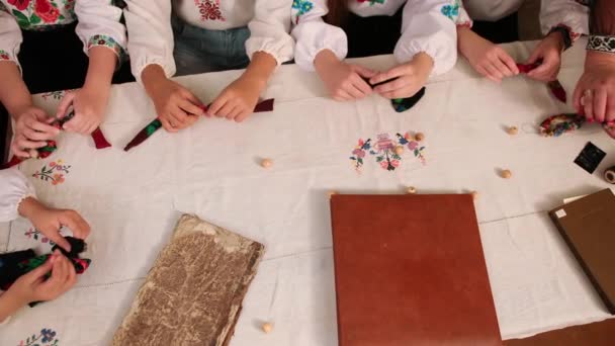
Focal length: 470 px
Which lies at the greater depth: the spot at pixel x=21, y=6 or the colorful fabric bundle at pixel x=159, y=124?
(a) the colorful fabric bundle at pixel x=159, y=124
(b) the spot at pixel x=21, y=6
b
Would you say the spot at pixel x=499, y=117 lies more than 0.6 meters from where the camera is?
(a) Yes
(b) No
a
